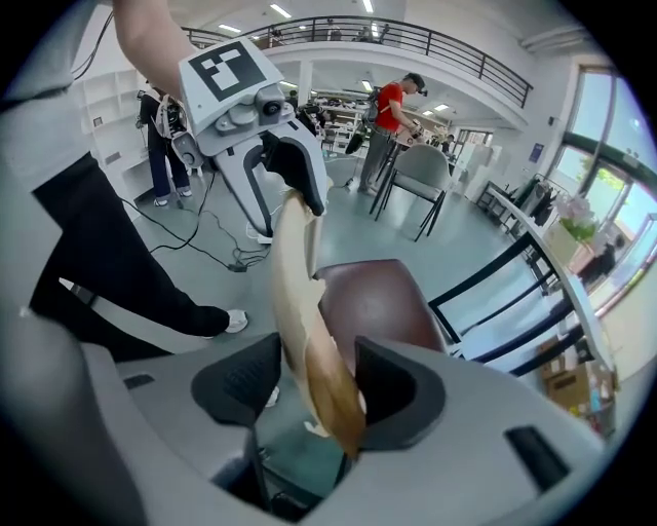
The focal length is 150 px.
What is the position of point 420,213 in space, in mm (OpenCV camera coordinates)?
(1293, -622, 1764)

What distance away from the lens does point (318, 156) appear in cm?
16.2

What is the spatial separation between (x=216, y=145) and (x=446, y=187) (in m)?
1.45

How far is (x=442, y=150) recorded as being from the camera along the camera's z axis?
4.103 feet

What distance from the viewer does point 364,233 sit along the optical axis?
1328 mm

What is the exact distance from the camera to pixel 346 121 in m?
3.12

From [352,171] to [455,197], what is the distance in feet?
8.31

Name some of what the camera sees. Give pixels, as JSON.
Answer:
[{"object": "rail", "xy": [298, 307]}]

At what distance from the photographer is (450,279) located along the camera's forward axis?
1.10 metres

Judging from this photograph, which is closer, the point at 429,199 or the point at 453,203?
the point at 429,199

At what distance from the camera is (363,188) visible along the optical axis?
184.2 cm

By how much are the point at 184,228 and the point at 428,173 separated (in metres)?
2.11

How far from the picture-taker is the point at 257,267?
3.171 feet

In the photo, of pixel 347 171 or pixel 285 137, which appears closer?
pixel 285 137

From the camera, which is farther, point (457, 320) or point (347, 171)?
point (347, 171)

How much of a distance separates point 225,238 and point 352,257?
39.37 inches

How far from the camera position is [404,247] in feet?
4.22

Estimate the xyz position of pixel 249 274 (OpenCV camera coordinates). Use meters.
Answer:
(-0.450, 0.088, 0.926)
